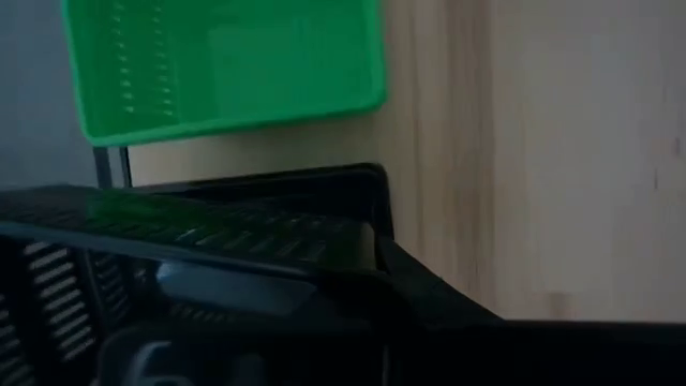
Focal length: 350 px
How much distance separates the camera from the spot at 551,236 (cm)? 22.6 centimetres.
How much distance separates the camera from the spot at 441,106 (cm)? 23.5 centimetres.
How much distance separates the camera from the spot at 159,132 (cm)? 16.0 centimetres.
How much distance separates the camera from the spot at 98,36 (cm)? 17.5 centimetres.
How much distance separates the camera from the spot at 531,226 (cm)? 22.9 centimetres.
